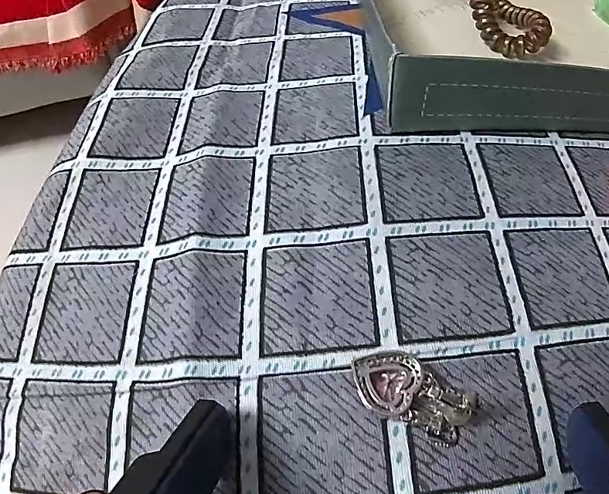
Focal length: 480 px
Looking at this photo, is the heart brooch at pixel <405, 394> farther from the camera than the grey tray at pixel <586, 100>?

No.

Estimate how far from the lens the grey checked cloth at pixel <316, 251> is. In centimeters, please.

15.0

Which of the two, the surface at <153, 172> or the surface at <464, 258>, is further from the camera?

surface at <153, 172>

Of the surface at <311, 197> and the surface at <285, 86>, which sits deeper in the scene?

surface at <285, 86>

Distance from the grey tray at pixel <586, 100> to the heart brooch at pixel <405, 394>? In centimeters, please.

13.7

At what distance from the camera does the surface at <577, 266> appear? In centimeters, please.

13.7

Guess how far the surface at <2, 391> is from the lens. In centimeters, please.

12.8

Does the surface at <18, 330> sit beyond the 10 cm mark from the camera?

Yes.

